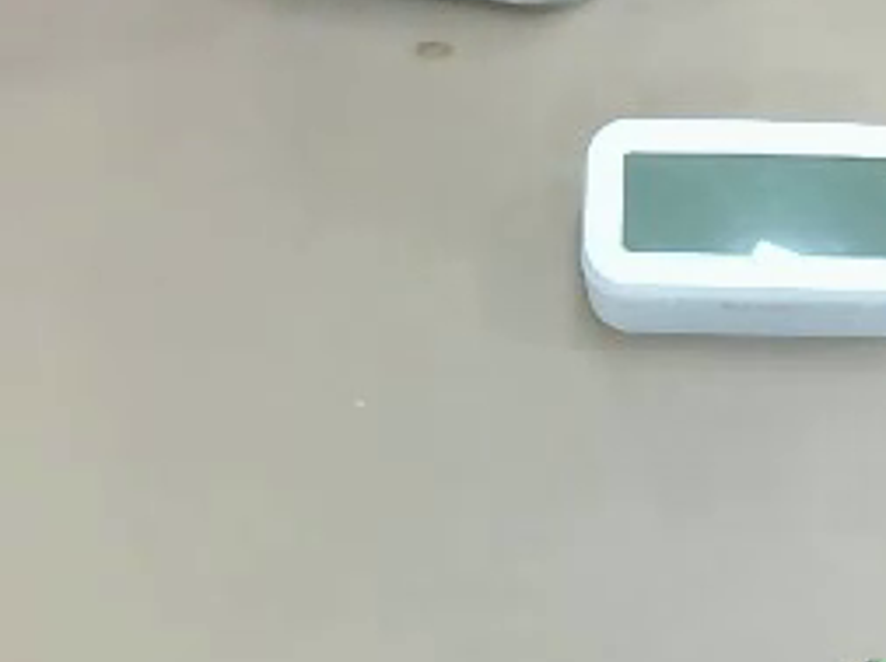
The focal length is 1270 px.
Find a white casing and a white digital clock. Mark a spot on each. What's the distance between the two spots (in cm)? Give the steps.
White casing: at (772, 295), depth ≈ 44.0 cm
White digital clock: at (726, 225), depth ≈ 44.6 cm
Difference in the image plane ≈ 3.0 cm
Depth difference = 44.6 - 44.0 = 0.6 cm
Total distance = √(difference in the image plane² + depth difference²) = √(3.0² + 0.6²) = 3.1 cm
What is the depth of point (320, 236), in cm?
51.5
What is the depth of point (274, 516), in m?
0.479
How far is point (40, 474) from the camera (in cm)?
49.6
